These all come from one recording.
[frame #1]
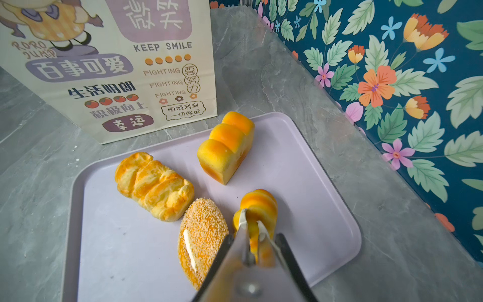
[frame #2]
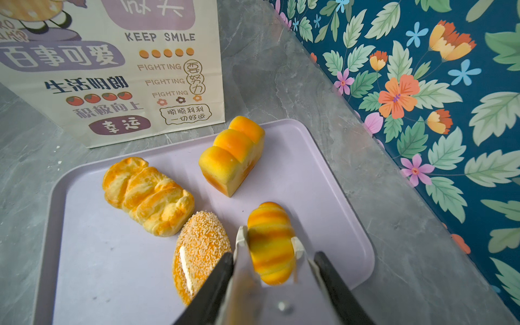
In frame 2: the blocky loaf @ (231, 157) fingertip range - 6.0 inches
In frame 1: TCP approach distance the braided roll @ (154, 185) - 4.8 inches
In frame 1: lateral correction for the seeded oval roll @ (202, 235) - left
